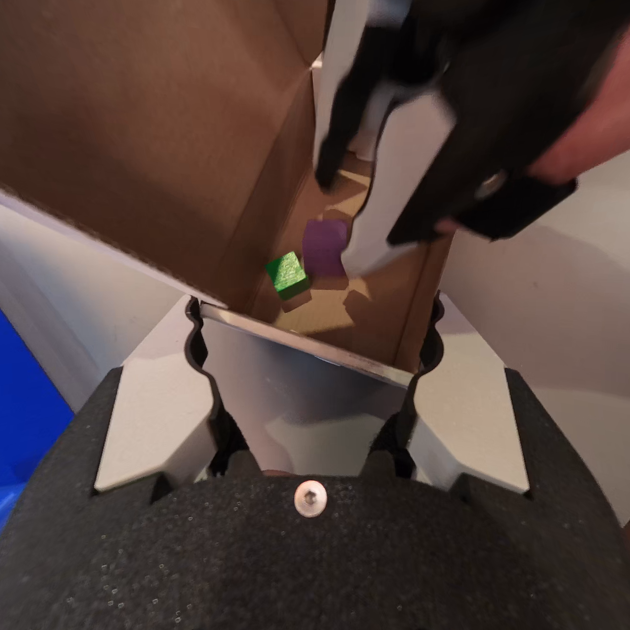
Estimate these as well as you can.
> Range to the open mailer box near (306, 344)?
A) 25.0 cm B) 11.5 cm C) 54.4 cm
B
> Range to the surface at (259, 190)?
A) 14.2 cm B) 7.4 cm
A
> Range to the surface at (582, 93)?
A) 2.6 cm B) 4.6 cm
B
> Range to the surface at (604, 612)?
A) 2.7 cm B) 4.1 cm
B
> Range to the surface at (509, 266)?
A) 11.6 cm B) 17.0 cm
B
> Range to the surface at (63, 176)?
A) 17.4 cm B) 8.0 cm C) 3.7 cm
B
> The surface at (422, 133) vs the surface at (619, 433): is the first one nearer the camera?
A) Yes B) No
A
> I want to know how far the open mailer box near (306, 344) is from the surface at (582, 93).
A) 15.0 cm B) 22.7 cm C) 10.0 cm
C
